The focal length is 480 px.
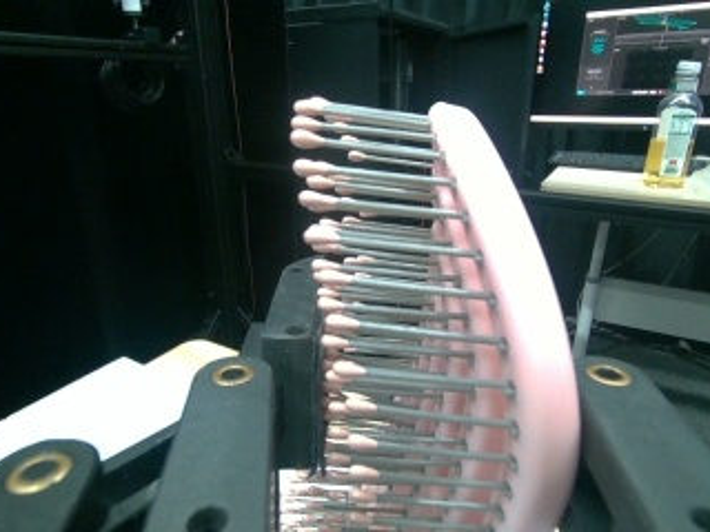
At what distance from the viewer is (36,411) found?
441mm

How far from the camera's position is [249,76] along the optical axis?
129.4 cm

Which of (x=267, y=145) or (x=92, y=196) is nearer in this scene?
(x=92, y=196)

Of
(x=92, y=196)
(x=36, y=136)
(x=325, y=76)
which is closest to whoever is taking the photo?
(x=36, y=136)

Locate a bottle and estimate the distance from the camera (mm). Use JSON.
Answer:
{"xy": [675, 109], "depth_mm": 976}

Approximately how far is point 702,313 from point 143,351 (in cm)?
159.6

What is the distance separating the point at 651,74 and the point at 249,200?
1123 mm

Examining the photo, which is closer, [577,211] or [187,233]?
[577,211]

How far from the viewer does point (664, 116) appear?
0.992m

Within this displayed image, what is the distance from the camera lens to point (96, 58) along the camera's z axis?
105.8 cm

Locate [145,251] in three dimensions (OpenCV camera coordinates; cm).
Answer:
(-57.1, -3.9, 129.8)

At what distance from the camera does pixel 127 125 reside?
47.00 inches

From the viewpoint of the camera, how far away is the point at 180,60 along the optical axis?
1.231m

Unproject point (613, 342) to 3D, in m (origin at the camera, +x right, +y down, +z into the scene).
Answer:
(1.004, 0.298, 1.877)

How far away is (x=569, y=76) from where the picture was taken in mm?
1327

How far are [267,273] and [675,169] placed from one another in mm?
1093

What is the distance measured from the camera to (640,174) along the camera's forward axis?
1.170 meters

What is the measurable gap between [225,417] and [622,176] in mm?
1286

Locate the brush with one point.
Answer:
(484, 322)
